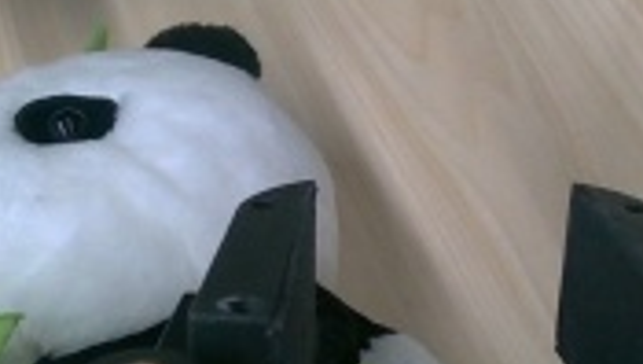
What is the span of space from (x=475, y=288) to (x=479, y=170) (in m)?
0.043

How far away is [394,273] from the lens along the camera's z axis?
279mm

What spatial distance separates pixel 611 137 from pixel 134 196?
17.2cm

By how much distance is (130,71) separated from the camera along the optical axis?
0.748 feet

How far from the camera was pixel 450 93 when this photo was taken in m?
0.300

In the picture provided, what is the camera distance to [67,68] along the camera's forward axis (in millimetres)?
233

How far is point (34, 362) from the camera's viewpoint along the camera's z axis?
187 millimetres

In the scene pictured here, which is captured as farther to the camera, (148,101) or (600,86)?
(600,86)

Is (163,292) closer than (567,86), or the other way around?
(163,292)

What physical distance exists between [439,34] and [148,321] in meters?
0.173

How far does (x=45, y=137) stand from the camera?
0.210 meters

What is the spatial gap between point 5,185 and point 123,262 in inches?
1.33

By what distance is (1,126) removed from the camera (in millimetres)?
213

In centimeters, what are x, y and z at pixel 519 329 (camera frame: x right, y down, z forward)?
(6.6, 4.9, 26.1)

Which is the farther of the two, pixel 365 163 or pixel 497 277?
pixel 365 163

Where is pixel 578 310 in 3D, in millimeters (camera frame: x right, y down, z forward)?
(31, 16, 95)

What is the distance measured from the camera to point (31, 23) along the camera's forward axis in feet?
1.184

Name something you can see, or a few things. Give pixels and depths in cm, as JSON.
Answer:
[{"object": "panda", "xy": [97, 204], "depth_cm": 19.0}]
